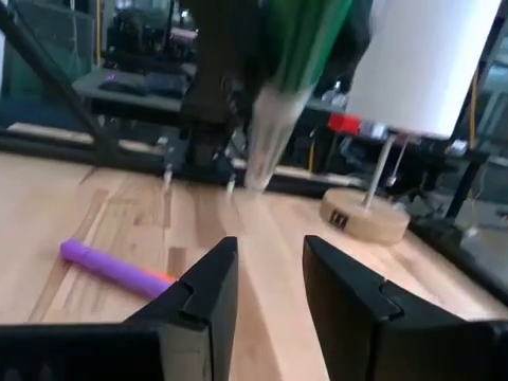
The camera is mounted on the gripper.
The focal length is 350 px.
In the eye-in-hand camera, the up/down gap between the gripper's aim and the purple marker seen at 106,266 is 11.3 centimeters down.
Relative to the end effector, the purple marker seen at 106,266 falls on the left.
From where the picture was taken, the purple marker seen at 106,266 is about 30.2 centimeters away.
